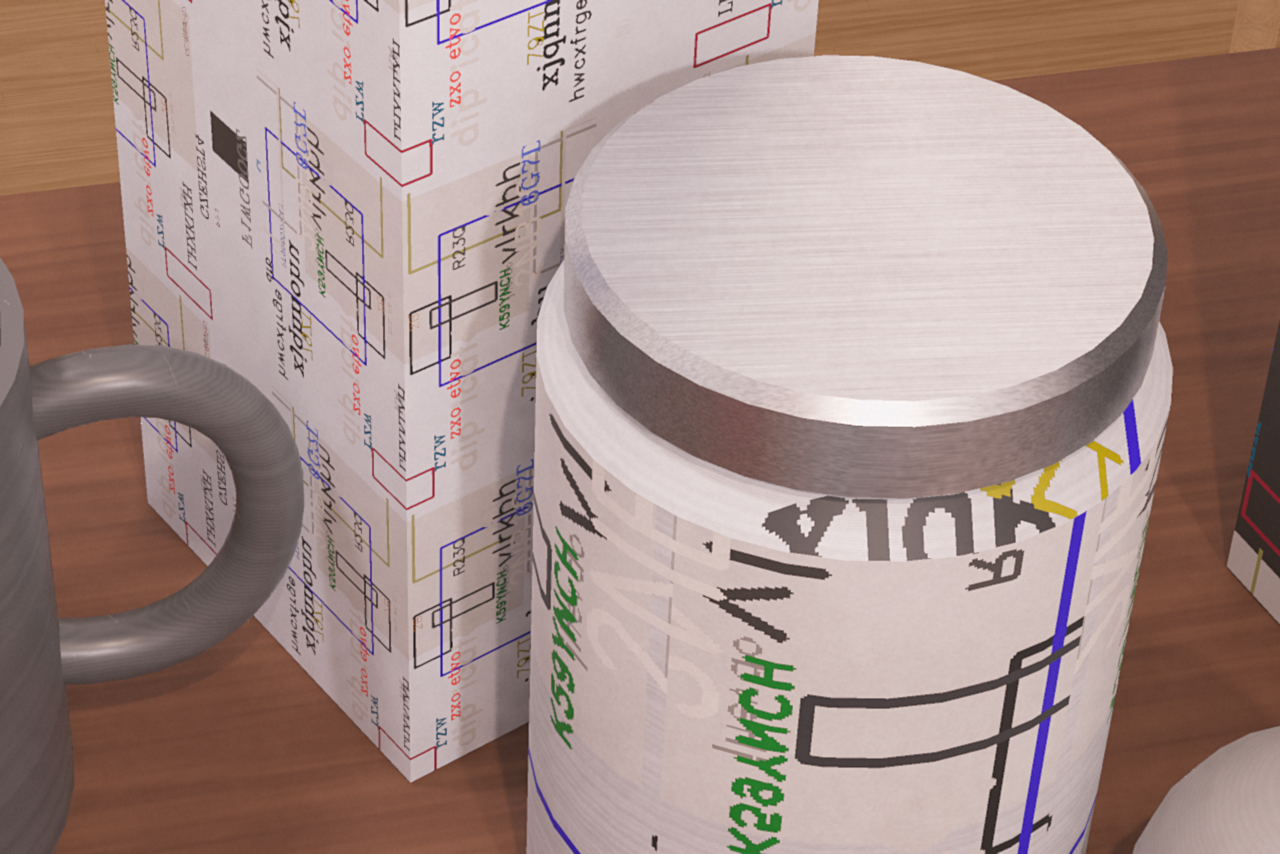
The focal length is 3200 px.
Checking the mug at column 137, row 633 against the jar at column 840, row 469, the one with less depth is the jar.
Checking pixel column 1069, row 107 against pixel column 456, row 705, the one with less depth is pixel column 456, row 705.
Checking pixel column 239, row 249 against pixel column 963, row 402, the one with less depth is pixel column 963, row 402.
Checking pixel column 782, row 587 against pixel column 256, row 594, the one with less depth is pixel column 782, row 587.
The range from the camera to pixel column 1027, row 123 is 40.5 cm.
